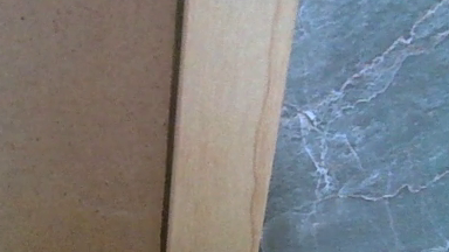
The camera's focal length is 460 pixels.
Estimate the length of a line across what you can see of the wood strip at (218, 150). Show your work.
Real size ≈ 1.5 cm
Endpoints: (174, 146), (272, 156)
Size in the image = √((272 − 174)² + (156 − 146)²) = 99 px
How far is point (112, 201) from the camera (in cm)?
7.5
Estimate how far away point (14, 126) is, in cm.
6.9
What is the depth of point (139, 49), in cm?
6.6
